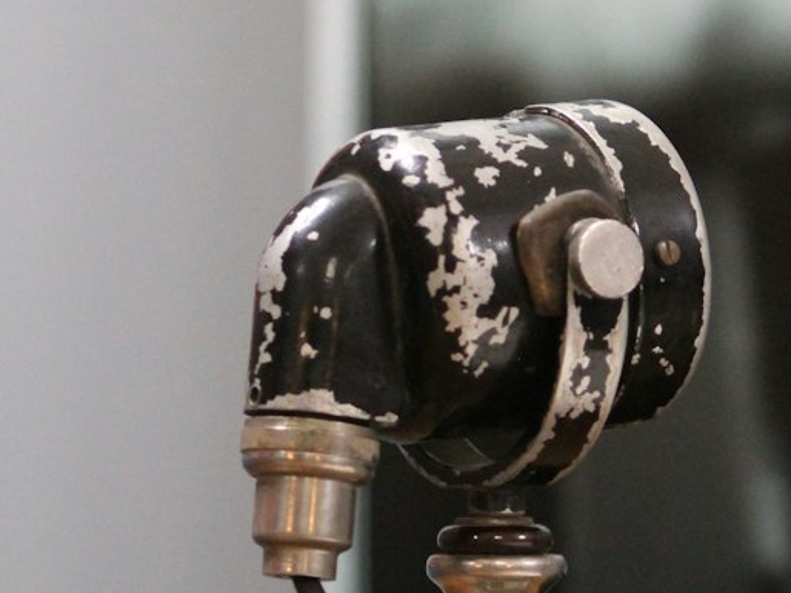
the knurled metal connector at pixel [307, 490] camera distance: 0.704 m.
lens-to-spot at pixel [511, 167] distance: 0.732 m.
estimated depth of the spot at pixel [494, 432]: 0.741 m.
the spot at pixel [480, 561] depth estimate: 0.752 m.
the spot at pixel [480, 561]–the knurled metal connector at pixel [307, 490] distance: 0.059 m.
